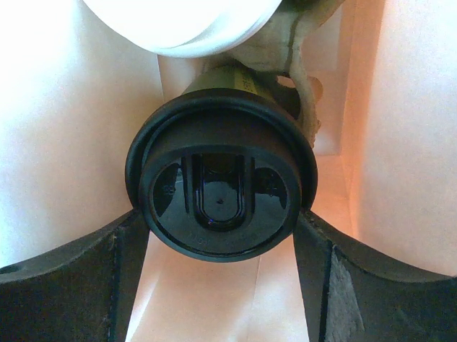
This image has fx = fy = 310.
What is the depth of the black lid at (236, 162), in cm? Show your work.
True size ≈ 7.7 cm
Opposite edges: (152, 228), (292, 119)
Apparent size = √((292 - 152)² + (228 - 119)²) = 177 px
Distance = focal length · true size / apparent size = 310 · 7.7 / 177 = 13.5 cm
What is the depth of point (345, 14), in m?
0.198
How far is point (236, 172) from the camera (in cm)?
13.2
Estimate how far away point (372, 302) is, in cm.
6.6
